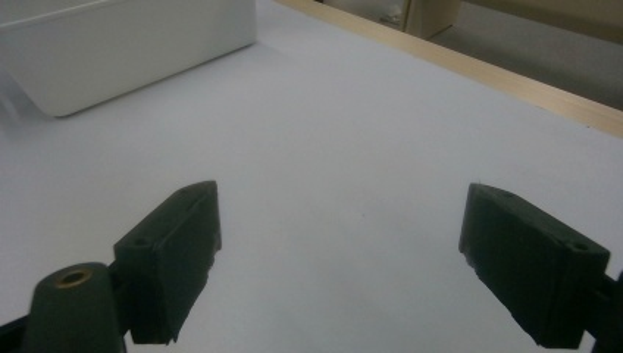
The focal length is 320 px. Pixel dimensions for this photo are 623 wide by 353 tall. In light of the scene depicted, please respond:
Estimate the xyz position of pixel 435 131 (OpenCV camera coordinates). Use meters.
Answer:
(0.121, -0.043, 0.310)

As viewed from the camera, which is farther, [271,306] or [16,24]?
[16,24]

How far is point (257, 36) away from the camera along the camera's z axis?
17.78 inches

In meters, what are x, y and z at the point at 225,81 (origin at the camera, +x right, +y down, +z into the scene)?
(-0.100, -0.110, 0.372)

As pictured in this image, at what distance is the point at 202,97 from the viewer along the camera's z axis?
13.81 inches

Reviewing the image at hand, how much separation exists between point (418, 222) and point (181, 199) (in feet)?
0.639

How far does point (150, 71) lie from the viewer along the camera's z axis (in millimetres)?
356

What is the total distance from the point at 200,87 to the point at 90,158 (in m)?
0.136

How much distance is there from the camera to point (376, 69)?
1.281ft

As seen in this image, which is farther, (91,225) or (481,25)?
(481,25)

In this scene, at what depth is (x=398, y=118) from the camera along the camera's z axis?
0.324 meters

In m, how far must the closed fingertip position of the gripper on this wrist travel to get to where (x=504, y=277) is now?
0.055

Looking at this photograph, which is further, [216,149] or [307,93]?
[307,93]

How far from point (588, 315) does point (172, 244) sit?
0.087m

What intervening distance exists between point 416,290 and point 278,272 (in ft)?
0.295

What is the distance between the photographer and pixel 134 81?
35.1 cm

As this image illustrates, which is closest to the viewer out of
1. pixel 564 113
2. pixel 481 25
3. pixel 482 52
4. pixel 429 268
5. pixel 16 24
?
pixel 429 268

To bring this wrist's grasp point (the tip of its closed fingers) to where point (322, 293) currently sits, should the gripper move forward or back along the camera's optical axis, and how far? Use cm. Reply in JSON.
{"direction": "forward", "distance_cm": 9.0}

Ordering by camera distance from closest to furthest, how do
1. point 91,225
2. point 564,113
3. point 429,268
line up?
point 429,268 → point 91,225 → point 564,113

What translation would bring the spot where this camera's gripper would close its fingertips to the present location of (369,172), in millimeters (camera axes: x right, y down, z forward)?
(41, -9, 161)

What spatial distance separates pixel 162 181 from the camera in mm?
267

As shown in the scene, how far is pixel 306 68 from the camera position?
39.2 cm

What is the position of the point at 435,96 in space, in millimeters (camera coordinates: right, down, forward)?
(137, -88, 351)

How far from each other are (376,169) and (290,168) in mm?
75

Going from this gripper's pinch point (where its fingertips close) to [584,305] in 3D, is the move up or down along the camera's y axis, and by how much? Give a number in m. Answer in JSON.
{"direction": "down", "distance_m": 0.020}

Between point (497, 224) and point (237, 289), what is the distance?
0.167m

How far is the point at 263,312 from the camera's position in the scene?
0.195 m
